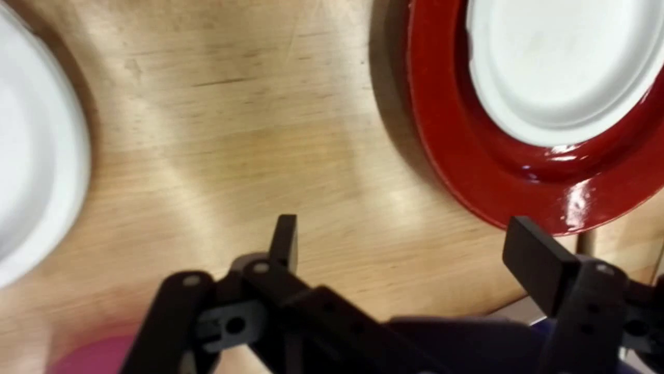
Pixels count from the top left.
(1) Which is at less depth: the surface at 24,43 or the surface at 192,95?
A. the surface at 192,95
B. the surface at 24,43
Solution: B
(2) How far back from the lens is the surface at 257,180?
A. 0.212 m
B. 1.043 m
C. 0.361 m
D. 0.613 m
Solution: A
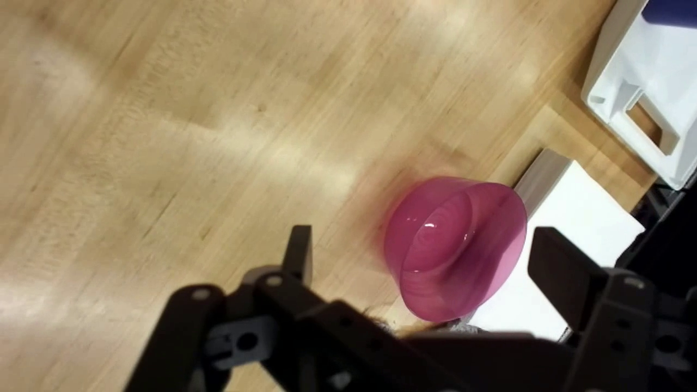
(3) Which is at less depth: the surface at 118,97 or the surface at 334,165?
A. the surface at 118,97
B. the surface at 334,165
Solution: A
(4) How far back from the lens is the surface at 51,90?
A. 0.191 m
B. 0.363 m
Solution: A
